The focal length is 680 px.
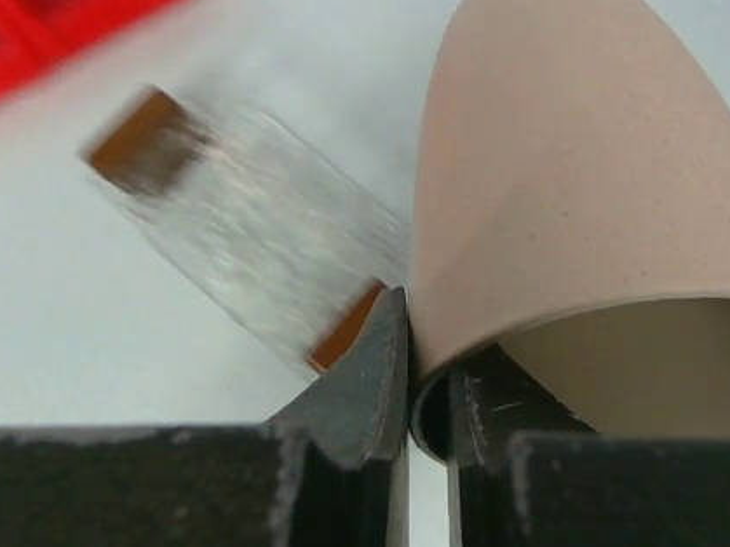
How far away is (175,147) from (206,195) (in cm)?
5.4

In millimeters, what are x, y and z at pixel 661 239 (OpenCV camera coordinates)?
(43, -5, 96)

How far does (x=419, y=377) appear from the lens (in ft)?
0.314

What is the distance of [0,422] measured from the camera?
18.04 inches

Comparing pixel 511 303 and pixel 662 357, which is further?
pixel 662 357

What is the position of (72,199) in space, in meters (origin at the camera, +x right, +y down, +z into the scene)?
(-0.196, -0.051, 0.477)

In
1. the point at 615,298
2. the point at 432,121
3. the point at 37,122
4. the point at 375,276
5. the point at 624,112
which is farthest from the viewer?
the point at 37,122

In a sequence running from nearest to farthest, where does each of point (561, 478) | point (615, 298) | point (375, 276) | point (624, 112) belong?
1. point (561, 478)
2. point (615, 298)
3. point (624, 112)
4. point (375, 276)

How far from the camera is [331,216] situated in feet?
1.516

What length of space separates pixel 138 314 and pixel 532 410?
0.415 m

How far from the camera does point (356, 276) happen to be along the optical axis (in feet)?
1.490

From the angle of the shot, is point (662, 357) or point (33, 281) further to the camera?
point (33, 281)

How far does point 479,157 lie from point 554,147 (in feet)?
0.048

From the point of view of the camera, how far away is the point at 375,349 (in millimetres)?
107

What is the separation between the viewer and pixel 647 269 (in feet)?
0.304

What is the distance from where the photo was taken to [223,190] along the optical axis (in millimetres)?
469

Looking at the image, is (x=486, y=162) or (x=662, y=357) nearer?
(x=486, y=162)

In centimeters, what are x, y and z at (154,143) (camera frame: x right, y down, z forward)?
(-12.1, -7.6, 40.4)

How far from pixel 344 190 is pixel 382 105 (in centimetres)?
6.7

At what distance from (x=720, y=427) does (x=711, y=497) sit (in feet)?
0.404

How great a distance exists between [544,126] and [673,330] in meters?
0.065

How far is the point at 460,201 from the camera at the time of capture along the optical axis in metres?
0.120

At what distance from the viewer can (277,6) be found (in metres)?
0.490
